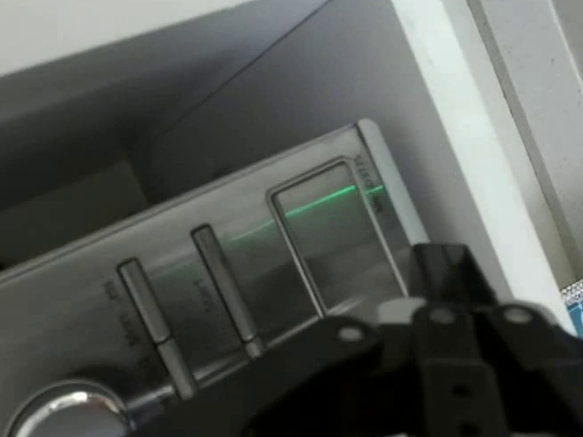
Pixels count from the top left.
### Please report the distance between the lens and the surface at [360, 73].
Maybe 8.7 in.

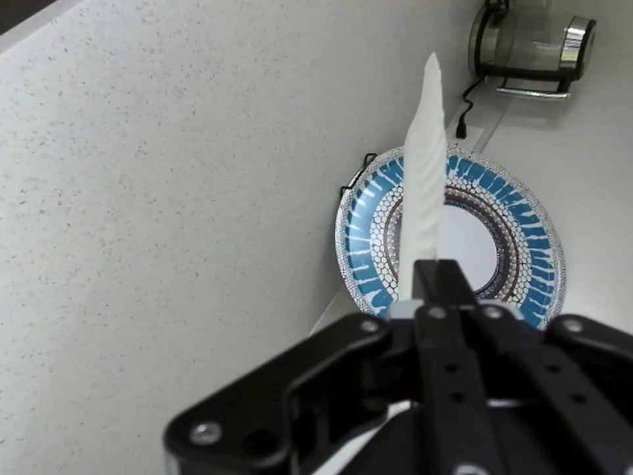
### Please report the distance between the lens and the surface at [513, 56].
Maybe 43.2 in.

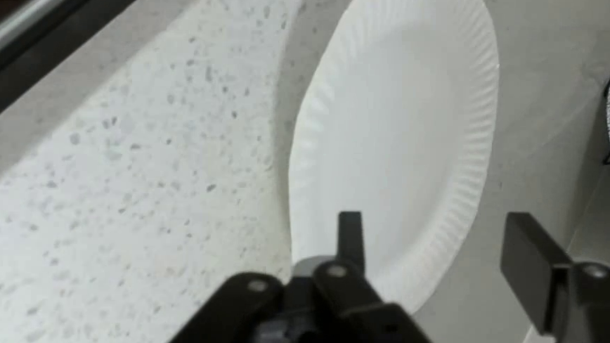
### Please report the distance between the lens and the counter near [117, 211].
Maybe 6.9 in.

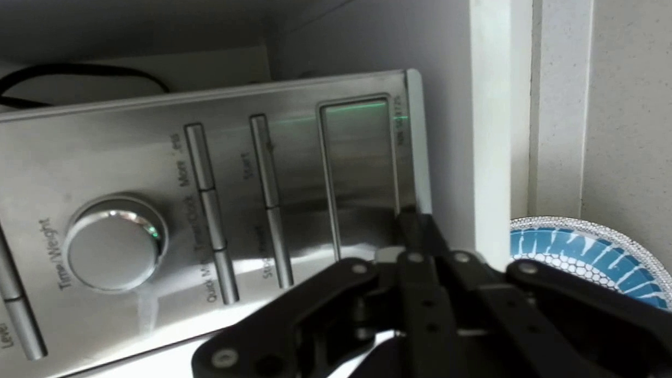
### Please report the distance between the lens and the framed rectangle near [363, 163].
Maybe 6.2 in.

